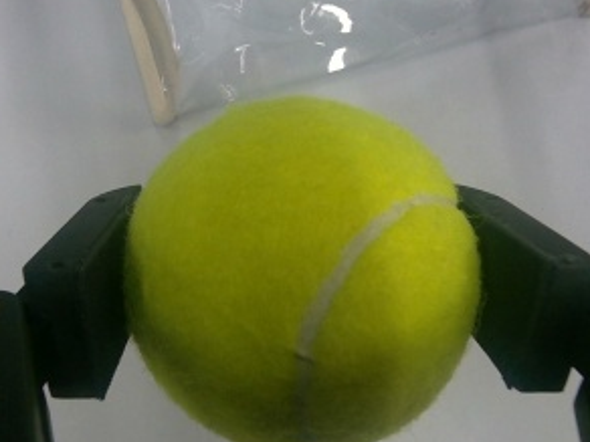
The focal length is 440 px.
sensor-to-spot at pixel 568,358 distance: 3 inches
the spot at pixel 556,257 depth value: 3 inches
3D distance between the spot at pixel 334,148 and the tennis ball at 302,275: 1 inch
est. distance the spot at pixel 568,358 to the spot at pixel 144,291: 3 inches
